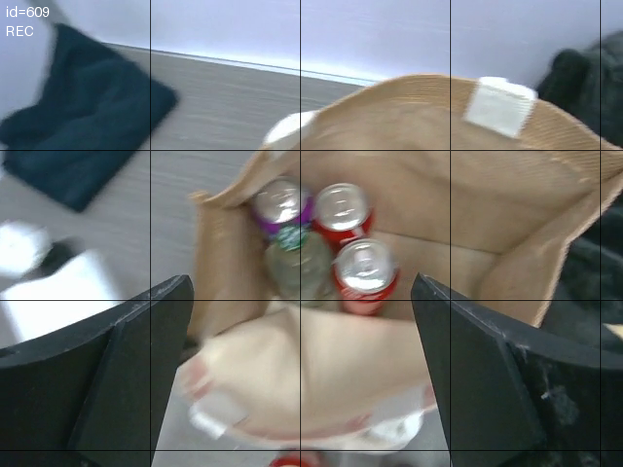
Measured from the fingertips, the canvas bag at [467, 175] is 9.2 in away.
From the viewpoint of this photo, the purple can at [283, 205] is 15.5 in away.
